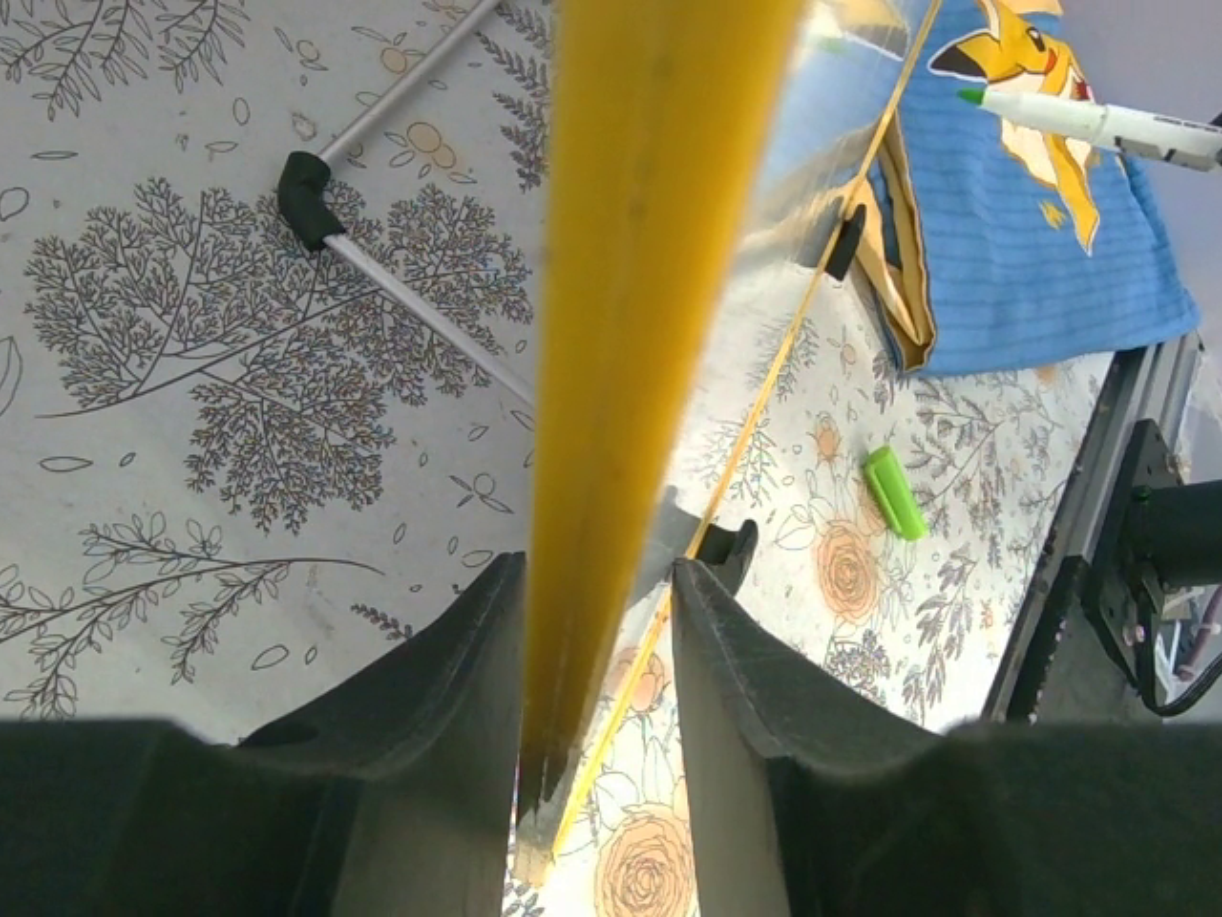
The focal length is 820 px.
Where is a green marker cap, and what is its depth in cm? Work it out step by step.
Pixel: (883, 469)
Opposite edges: (874, 452), (910, 539)
Size in the image = sqrt((910 - 874)**2 + (539 - 452)**2) = 94 px
True size ~ 4.1 cm
Depth = focal length * true size / size in the image = 820 * 4.1 / 94 = 35.8 cm
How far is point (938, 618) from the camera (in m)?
0.364
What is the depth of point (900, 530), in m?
0.352
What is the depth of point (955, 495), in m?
0.396
